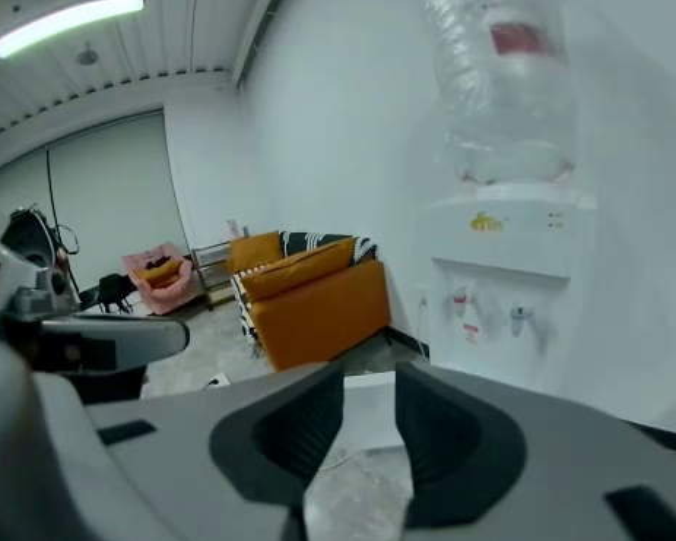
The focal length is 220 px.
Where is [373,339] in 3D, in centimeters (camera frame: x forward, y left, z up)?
(137.4, -21.8, -44.8)

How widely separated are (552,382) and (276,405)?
0.45 m

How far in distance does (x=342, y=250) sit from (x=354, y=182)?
380mm

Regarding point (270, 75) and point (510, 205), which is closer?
point (510, 205)

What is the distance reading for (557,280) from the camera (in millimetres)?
217

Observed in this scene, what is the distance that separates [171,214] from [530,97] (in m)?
3.22

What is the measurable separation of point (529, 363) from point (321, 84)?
151.9 centimetres

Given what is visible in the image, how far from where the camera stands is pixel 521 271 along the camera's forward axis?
0.850ft

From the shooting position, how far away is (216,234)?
250.1 cm

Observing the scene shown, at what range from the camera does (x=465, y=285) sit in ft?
1.25

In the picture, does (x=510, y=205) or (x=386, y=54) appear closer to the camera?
(x=510, y=205)

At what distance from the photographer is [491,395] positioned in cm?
6.2

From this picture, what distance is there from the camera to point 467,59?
0.754 ft

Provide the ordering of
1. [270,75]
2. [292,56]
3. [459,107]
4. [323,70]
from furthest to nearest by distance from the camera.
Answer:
1. [270,75]
2. [292,56]
3. [323,70]
4. [459,107]

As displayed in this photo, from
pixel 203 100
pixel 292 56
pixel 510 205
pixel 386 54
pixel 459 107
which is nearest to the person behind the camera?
pixel 510 205

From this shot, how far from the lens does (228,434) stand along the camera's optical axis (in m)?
0.04

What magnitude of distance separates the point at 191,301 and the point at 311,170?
2.09 metres

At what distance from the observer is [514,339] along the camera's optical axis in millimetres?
321

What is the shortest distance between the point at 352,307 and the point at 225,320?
152.7 centimetres

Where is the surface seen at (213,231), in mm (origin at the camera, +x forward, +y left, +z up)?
(2485, 1497, 442)

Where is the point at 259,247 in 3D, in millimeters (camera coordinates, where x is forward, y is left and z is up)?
(2231, 816, 225)

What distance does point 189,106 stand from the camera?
80.91 inches

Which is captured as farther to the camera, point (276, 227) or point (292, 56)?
point (276, 227)
